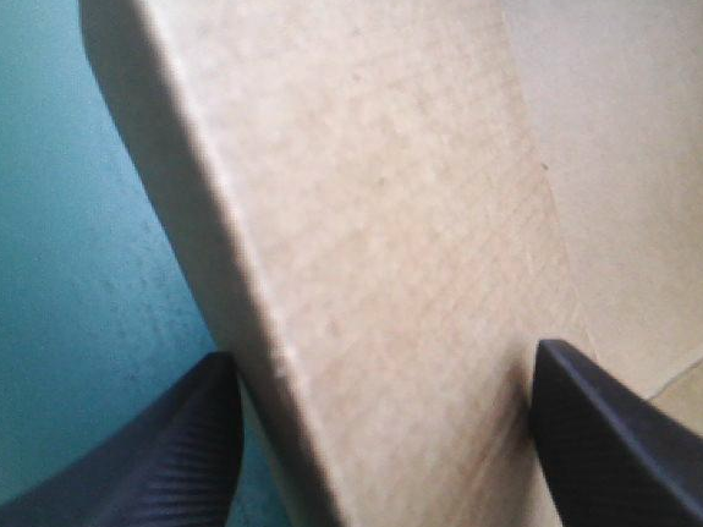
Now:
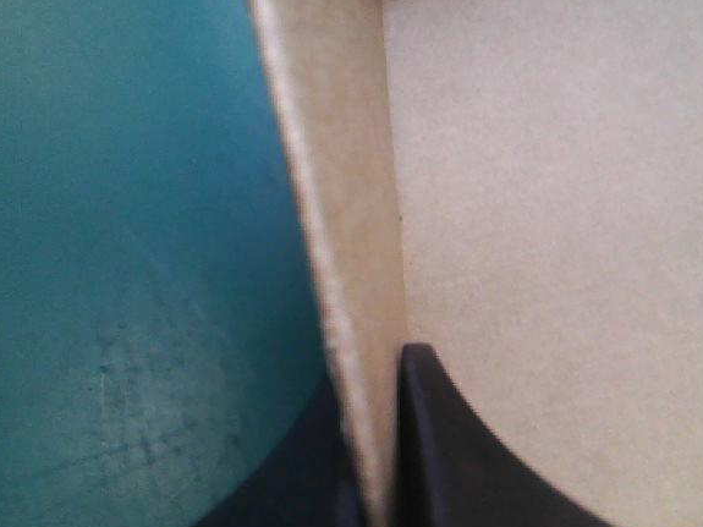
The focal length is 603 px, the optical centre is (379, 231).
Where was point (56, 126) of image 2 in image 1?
[13, 208]
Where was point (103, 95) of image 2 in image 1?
[43, 191]
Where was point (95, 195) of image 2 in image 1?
[38, 244]
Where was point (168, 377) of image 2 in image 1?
[85, 344]
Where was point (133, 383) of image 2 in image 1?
[62, 351]
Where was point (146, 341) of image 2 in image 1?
[70, 325]
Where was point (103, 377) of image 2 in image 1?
[42, 349]
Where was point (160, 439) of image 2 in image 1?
[80, 382]
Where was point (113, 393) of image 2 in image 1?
[48, 358]
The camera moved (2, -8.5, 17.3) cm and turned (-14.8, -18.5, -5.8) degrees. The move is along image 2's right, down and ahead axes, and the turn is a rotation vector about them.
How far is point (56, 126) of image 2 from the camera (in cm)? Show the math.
Same point in image 1: (13, 208)
Lens distortion: small
With the camera's turn undone = (13, 208) rotated by (14.8, 18.5, 5.8) degrees = (244, 34)
Shift in x = 244 - 56 = 188 px
Pixels from centre = 244 - 379 = -135 px
Depth = (focal length * move right - pixels from centre * move ahead) / shift = (603 * 2 - (-135) * 17.3) / 188 = (1206 - (-2335.5)) / 188 = 3541.5 / 188 = 18.8 cm
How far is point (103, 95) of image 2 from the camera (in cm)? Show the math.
Same point in image 1: (43, 191)
Lens distortion: small
With the camera's turn undone = (43, 191) rotated by (14.8, 18.5, 5.8) degrees = (268, 18)
Shift in x = 268 - 103 = 165 px
Pixels from centre = 268 - 379 = -111 px
Depth = (focal length * move right - pixels from centre * move ahead) / shift = (603 * 2 - (-111) * 17.3) / 165 = (1206 - (-1920.3)) / 165 = 3126.3 / 165 = 18.9 cm
